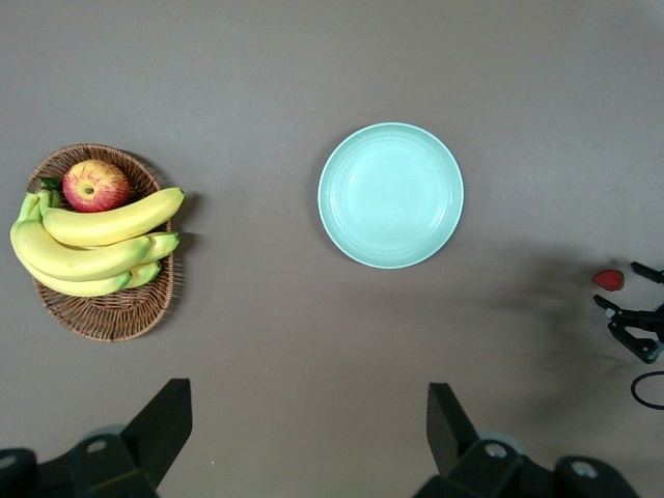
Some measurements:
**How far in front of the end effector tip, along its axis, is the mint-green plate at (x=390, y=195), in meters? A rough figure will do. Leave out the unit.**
0.42

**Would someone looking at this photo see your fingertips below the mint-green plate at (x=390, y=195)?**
yes

